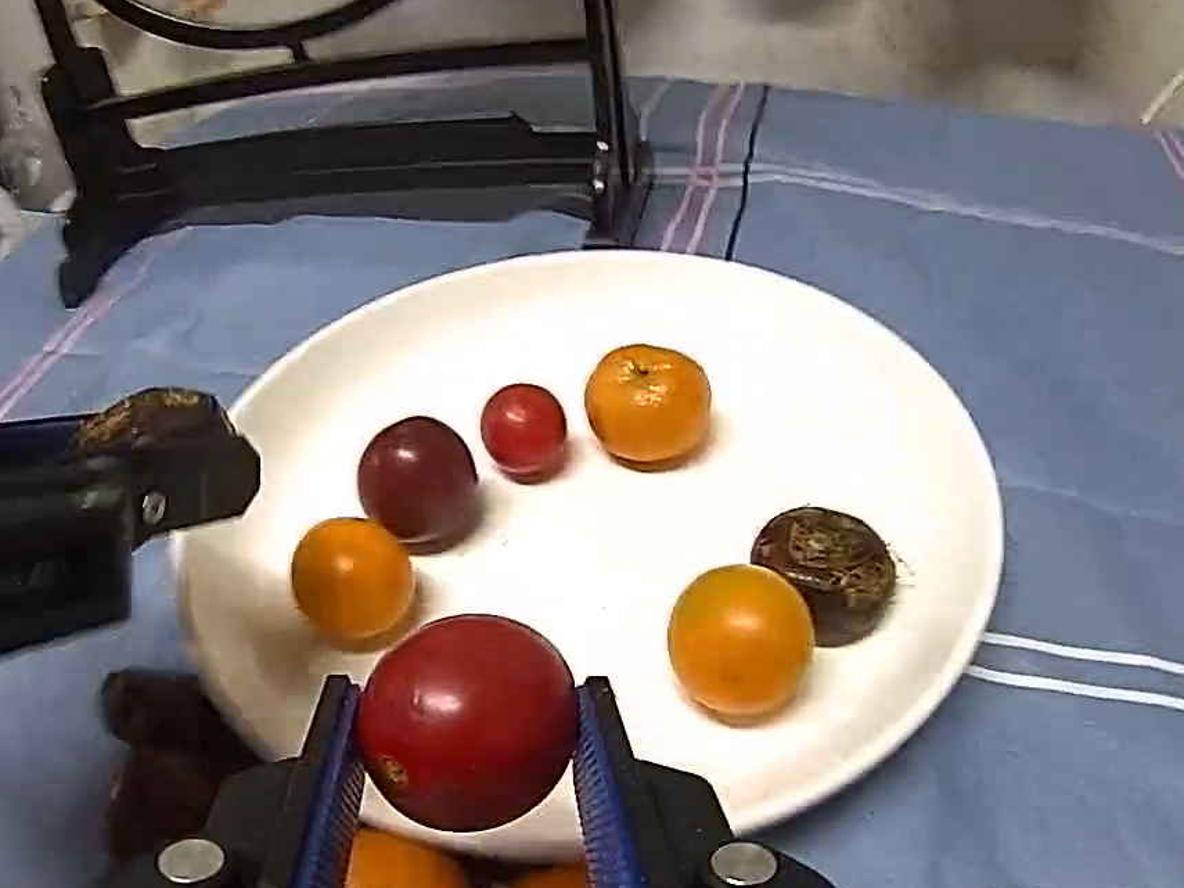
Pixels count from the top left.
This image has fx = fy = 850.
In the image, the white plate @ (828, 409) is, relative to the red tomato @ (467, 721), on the right.
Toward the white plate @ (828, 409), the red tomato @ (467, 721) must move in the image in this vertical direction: up.
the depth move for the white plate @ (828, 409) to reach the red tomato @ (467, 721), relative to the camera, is closer
